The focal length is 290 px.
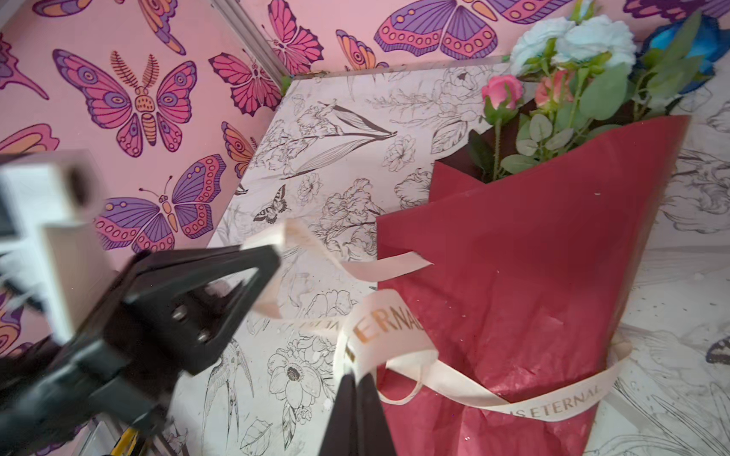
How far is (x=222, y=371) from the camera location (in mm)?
458

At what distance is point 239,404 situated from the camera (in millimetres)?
422

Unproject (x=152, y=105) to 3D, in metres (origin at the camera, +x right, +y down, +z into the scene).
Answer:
(-0.401, -0.216, 0.527)

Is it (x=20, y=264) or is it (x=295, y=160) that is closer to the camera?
(x=20, y=264)

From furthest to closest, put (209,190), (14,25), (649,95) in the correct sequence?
(209,190) → (14,25) → (649,95)

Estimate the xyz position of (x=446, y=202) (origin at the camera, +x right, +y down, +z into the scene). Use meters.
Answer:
(0.102, -0.030, 0.367)

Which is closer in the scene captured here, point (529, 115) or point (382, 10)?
point (529, 115)

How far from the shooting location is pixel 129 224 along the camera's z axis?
1.746 ft

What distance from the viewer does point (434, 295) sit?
0.342 m

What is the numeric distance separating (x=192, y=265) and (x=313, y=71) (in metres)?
0.646

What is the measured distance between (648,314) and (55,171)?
0.442 metres

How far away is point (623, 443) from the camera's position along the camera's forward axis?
254mm

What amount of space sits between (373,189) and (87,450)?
0.686 meters

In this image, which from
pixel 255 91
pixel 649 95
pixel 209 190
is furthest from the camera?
pixel 255 91

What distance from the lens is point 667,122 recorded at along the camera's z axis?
0.255 metres

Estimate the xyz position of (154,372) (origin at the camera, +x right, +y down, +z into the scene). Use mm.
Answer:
(-122, 78, 162)

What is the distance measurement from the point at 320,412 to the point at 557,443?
10.04 inches

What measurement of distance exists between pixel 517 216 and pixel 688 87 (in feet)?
0.755

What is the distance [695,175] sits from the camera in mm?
302

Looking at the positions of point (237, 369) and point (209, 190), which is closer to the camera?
point (237, 369)

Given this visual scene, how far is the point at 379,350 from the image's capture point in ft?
0.301

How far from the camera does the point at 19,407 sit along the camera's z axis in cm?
15.0

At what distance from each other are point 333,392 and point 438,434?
145 millimetres
